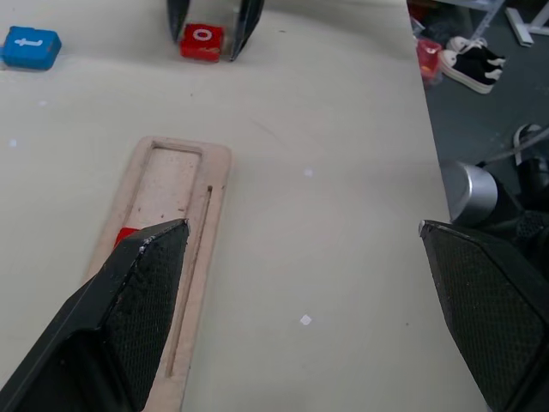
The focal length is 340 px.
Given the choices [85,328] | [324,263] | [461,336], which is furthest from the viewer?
[324,263]

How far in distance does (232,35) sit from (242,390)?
26.1cm

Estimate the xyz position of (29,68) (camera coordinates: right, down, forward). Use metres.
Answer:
(-0.172, -0.098, 0.234)

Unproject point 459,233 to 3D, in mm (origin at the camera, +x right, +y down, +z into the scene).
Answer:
(46, 6, 83)

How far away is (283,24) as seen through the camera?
11.63 inches

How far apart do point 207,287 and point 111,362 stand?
0.119 meters

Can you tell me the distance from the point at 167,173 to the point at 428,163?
0.179 m

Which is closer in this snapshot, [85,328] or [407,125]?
[85,328]

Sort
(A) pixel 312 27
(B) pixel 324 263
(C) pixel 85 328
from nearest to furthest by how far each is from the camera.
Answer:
(C) pixel 85 328 < (B) pixel 324 263 < (A) pixel 312 27

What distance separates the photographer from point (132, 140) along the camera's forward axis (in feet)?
0.714

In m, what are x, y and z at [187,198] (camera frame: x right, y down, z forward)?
(-0.051, -0.006, 0.200)

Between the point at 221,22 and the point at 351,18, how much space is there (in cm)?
12.2

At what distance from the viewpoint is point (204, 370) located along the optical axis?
16.0cm

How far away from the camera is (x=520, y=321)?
0.062m

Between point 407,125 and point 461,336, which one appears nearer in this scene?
point 461,336

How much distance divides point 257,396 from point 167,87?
0.680 ft

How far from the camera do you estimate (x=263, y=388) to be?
0.159 m

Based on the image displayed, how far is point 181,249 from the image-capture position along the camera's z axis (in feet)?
0.315

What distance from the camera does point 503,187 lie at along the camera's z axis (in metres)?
0.349

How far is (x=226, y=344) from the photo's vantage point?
0.166 m

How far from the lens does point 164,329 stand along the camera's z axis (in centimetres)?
8.1

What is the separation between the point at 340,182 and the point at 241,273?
0.089 meters

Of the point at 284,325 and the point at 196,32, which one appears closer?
the point at 284,325
